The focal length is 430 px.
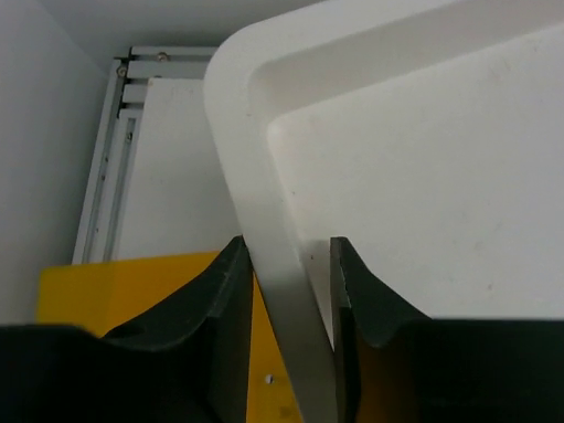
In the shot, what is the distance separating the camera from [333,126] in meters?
0.16

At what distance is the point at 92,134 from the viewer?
1.805 feet

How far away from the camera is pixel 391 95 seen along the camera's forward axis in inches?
6.26

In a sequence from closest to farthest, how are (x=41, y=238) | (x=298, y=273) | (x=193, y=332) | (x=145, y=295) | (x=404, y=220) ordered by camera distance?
(x=193, y=332) < (x=298, y=273) < (x=404, y=220) < (x=145, y=295) < (x=41, y=238)

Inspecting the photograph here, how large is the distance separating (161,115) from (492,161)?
1.200 ft

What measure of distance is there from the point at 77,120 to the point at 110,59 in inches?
3.39

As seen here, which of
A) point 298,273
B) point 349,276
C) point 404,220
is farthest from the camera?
point 404,220

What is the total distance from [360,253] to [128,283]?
31.0 cm

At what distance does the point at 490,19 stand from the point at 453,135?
4.2cm

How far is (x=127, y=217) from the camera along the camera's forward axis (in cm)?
42.6

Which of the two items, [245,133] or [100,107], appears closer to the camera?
[245,133]

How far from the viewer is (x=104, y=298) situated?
406 mm

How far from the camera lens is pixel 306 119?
0.16 m

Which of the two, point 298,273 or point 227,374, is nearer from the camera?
point 227,374

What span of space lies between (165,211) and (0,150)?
0.17m

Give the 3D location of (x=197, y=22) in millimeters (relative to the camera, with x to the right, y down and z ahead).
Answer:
(-91, -204, 465)

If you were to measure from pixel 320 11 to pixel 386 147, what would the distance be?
52mm

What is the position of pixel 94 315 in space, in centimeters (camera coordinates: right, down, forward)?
(-17.0, 9.4, 40.4)

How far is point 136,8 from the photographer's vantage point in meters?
0.45

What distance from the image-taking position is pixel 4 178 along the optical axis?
16.87 inches

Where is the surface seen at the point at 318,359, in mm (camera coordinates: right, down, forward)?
(10, 42, 123)

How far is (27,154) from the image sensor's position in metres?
0.45

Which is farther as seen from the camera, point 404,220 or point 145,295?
point 145,295
